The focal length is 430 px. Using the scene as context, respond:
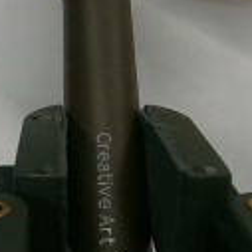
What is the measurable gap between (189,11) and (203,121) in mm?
64

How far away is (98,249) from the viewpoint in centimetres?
7.8

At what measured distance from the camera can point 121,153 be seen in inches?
3.41

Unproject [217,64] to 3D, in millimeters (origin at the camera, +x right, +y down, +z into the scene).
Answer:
(37, -25, 187)

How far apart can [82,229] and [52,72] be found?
0.402 ft

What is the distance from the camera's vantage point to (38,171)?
72 millimetres

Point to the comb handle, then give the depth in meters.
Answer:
(106, 102), 0.090 meters

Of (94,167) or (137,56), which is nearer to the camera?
(94,167)

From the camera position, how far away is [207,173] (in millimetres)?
72

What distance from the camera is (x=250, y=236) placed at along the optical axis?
65 millimetres

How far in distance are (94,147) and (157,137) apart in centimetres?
1.3

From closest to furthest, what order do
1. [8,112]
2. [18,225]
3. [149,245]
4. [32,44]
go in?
[18,225], [149,245], [8,112], [32,44]

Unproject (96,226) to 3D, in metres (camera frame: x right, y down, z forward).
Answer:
(-0.006, 0.019, 0.079)

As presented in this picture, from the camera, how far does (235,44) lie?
19.3cm

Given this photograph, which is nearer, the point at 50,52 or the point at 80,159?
the point at 80,159

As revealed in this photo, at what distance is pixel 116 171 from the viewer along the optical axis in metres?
0.085

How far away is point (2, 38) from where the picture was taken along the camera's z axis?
20.8 cm

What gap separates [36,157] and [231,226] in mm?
35
